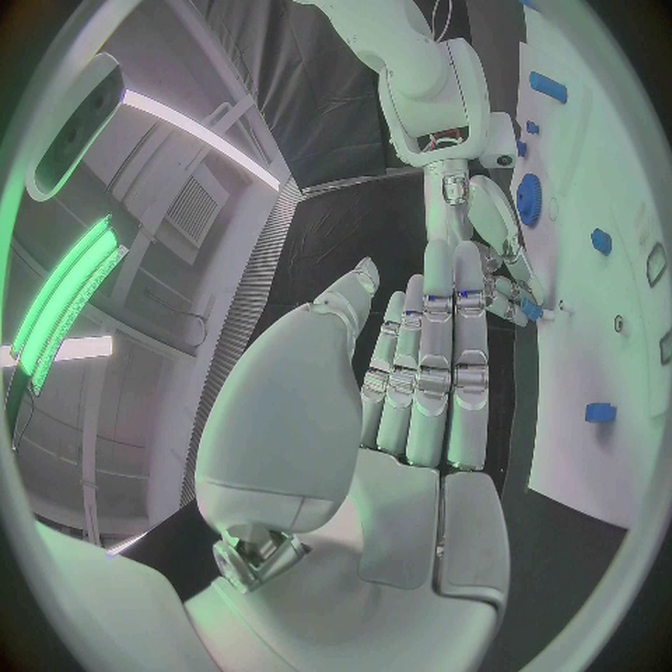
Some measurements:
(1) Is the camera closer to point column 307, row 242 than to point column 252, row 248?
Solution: Yes.
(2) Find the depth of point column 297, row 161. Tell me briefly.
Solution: I'd estimate 114 centimeters.
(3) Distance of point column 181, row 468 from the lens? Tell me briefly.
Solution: Estimated at 109 centimeters.
